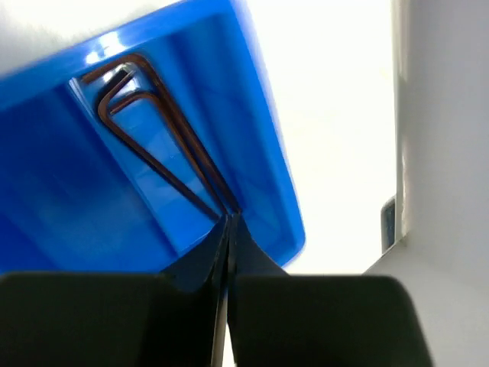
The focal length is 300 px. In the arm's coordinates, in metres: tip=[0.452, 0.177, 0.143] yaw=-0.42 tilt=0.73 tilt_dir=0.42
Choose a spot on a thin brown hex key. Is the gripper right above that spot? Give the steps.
Thin brown hex key: pixel (134, 59)
Spot straight below the gripper: (162, 163)
Gap right in the picture ≈ -0.014 m
Gap up in the picture ≈ 0.078 m
Picture right, in the arm's axes = (cos(yaw), sin(yaw)) = (cos(-0.42), sin(-0.42)) = (0.913, -0.408)
Picture up, in the arm's axes = (-sin(yaw), cos(yaw)) = (0.408, 0.913)
Move = gap right · picture right + gap up · picture up = -0.014 · (0.913, -0.408) + 0.078 · (0.408, 0.913) = (0.019, 0.077) m
Target = tip + move = (0.452, 0.177) + (0.019, 0.077) = (0.471, 0.254) m
Distance to move = √(0.019² + 0.077²) = 0.079 m
Lined up (within 0.02 m)? 0.079 ≥ 0.02, so no
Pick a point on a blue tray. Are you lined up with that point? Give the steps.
Blue tray: pixel (84, 206)
Spot straight below the gripper: (162, 163)
Gap right in the picture ≈ -0.062 m
Gap up in the picture ≈ -0.028 m
Picture right, in the arm's axes = (cos(yaw), sin(yaw)) = (cos(-0.42), sin(-0.42)) = (0.913, -0.408)
Picture up, in the arm's axes = (-sin(yaw), cos(yaw)) = (0.408, 0.913)
Move = gap right · picture right + gap up · picture up = -0.062 · (0.913, -0.408) + (-0.028) · (0.408, 0.913) = (-0.068, 0.000) m
Target = tip + move = (0.452, 0.177) + (-0.068, 0.000) = (0.384, 0.177) m
Distance to move = √((-0.068)² + 0.000²) = 0.068 m
Lined up (within 0.02 m)? 0.068 ≥ 0.02, so no
